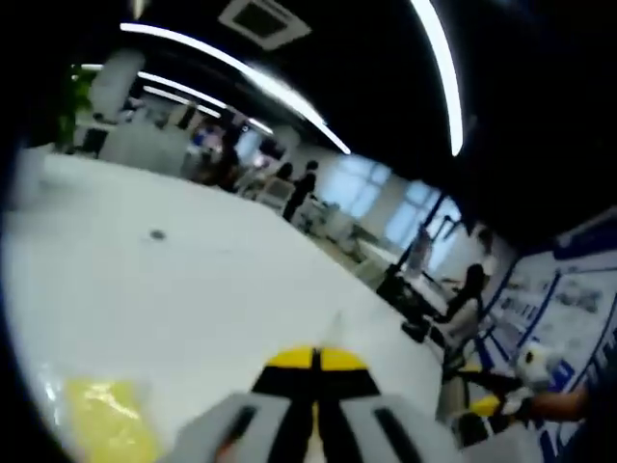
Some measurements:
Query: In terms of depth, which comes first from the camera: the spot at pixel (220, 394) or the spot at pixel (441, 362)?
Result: the spot at pixel (220, 394)
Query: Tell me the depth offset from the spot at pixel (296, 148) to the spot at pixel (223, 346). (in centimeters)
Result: -556.0cm
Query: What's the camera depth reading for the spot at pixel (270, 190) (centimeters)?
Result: 265.3cm
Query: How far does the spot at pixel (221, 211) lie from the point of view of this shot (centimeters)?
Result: 65.3cm
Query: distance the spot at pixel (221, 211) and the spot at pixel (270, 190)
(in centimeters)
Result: 214.0cm
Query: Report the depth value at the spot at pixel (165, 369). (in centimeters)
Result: 13.8cm
